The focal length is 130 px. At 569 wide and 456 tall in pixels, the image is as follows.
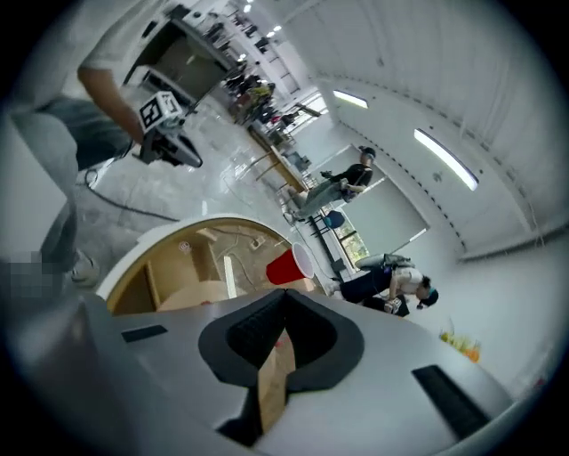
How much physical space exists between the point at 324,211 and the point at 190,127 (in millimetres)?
3647

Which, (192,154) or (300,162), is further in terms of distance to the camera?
(300,162)

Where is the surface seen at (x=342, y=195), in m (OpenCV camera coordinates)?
(0.841, -0.423, 1.887)

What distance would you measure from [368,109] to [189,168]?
395.8 cm

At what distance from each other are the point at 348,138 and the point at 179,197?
5.138 meters

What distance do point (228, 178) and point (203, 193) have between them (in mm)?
463

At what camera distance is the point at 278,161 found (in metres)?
1.727

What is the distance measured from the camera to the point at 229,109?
3020 millimetres

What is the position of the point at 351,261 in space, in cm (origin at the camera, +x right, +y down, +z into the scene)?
(165.1, 93.2, 313.1)

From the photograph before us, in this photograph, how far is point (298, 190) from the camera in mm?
2287

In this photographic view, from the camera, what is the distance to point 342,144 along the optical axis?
158.31 inches

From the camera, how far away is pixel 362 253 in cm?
304.0

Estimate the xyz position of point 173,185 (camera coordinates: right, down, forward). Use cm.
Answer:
(-63.9, -22.0, 62.8)

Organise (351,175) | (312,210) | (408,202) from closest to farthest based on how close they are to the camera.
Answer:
1. (351,175)
2. (312,210)
3. (408,202)

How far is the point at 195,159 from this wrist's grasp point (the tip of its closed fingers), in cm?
31.5

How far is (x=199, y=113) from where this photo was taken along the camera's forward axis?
1.387 m

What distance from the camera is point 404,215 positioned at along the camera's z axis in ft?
8.810

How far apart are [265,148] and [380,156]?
3.546m

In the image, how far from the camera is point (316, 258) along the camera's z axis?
2325 millimetres

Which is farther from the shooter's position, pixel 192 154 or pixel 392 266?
pixel 392 266

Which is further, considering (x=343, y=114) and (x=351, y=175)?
(x=343, y=114)

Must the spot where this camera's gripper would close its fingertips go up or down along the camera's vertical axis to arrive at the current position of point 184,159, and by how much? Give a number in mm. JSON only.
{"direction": "up", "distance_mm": 195}

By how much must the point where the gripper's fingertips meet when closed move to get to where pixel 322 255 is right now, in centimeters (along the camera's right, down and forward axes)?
(80.4, 62.3, 274.7)

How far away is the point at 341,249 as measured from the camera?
128.47 inches

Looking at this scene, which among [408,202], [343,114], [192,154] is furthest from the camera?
[343,114]

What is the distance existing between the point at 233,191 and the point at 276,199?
1097mm

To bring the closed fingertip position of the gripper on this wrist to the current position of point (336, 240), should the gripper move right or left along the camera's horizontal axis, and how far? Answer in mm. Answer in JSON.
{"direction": "right", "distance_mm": 1328}
